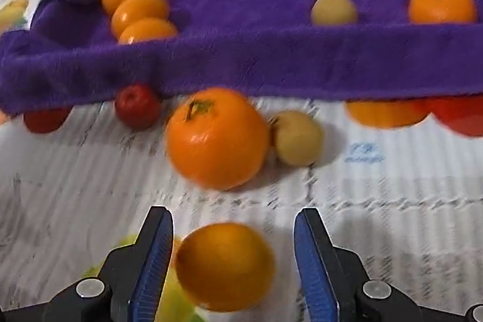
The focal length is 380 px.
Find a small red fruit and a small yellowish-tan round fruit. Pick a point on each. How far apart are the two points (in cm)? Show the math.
Small red fruit: pixel (137, 106), depth ≈ 18.7 cm
Small yellowish-tan round fruit: pixel (297, 136), depth ≈ 15.3 cm
Difference across the image ≈ 7.7 cm
Depth difference = 18.7 - 15.3 = 3.4 cm
Straight-line distance = sqrt(difference across the image^2 + depth difference^2) = sqrt(7.7^2 + 3.4^2) = 8.4 cm
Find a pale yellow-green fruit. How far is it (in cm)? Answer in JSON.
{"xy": [333, 8], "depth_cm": 19.7}
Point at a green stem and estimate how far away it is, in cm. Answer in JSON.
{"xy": [201, 107], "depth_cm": 14.8}
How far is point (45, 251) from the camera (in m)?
0.154
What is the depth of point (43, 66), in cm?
19.8
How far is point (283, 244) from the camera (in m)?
0.142
